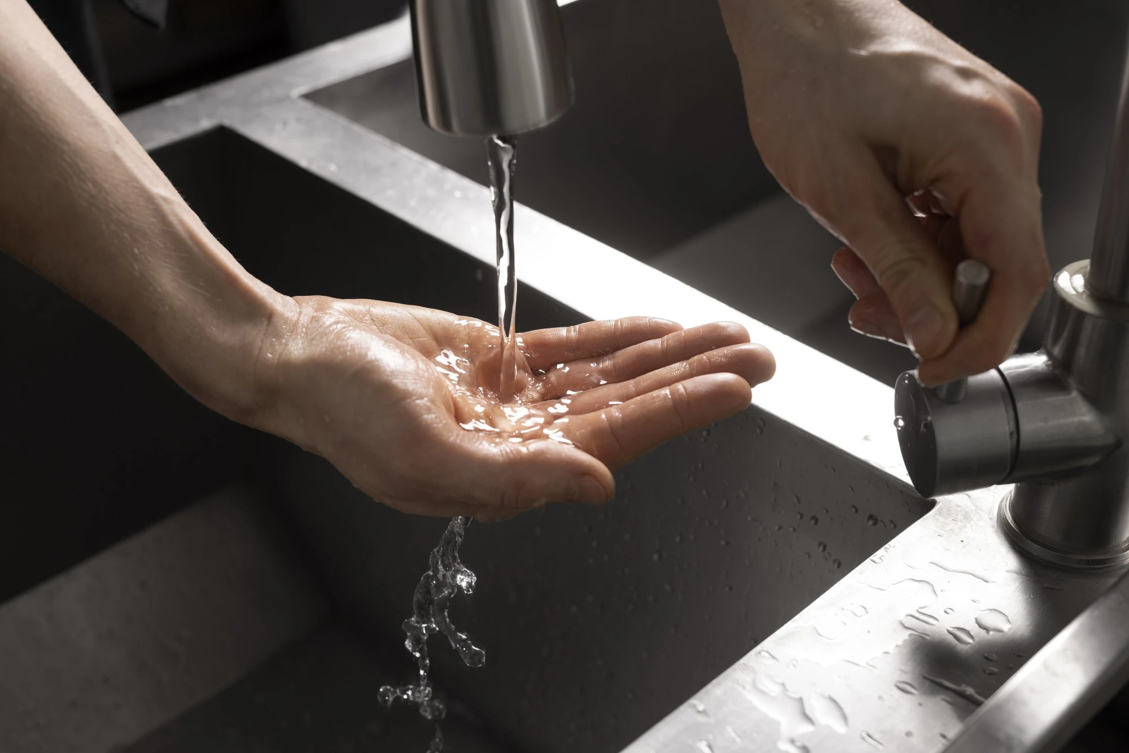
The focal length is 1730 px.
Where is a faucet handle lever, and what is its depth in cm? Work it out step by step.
Location: (965, 314)
Edge pixels: (950, 403), (974, 259)
Size in pixels = sqrt((974 - 950)^2 + (403 - 259)^2) = 146 px
True size ≈ 4.8 cm
Depth = focal length * true size / size in pixels = 1730 * 4.8 / 146 = 56.9 cm
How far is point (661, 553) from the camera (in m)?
0.754
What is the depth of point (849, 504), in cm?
66.5
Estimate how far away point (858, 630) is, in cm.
59.9
